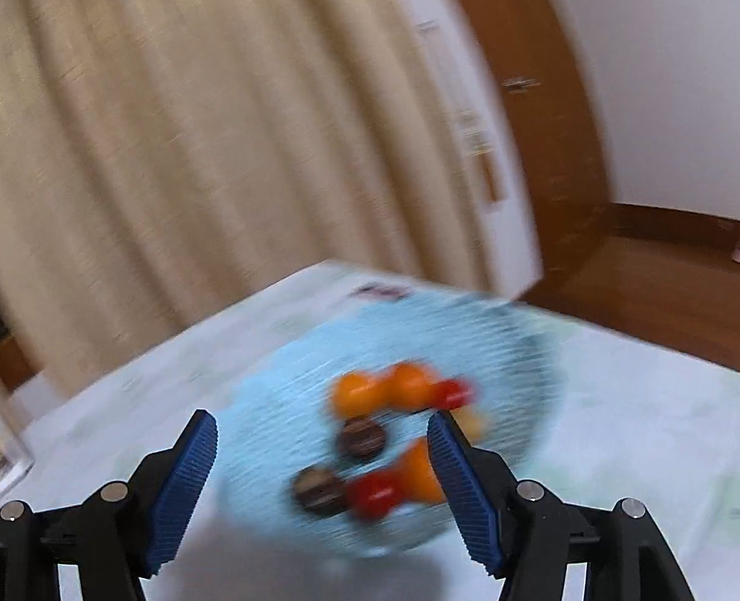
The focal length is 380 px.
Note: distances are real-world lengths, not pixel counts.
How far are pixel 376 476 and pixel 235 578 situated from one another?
0.363 ft

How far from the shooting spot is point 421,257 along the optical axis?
1038mm

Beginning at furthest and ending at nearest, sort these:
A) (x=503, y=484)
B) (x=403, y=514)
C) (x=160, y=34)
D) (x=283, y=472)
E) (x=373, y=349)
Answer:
(x=160, y=34) > (x=373, y=349) > (x=283, y=472) > (x=403, y=514) > (x=503, y=484)

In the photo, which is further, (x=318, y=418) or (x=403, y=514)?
(x=318, y=418)

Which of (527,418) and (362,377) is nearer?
(527,418)

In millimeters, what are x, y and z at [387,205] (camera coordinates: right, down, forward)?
(48, -237, 933)

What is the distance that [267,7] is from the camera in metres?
0.697

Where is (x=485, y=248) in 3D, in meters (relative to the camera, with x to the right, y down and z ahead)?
(0.345, -0.154, 1.087)

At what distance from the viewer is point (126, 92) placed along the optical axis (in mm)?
619

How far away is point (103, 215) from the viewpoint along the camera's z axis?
26.06 inches

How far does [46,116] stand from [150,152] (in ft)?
0.877

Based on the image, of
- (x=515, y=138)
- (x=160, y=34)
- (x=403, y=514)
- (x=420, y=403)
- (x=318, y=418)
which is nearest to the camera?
(x=403, y=514)

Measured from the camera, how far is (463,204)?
101.8 centimetres

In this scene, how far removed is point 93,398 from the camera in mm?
465

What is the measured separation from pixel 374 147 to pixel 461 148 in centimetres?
25.6

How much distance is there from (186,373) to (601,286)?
181.8 cm

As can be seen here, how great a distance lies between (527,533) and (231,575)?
20.0 centimetres

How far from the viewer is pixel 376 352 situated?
0.309 m

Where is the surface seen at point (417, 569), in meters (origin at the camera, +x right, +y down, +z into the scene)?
(0.029, 0.134, 0.155)

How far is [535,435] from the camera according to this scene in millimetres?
158

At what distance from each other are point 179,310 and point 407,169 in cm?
64.5

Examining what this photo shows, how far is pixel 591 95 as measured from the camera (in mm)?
1737
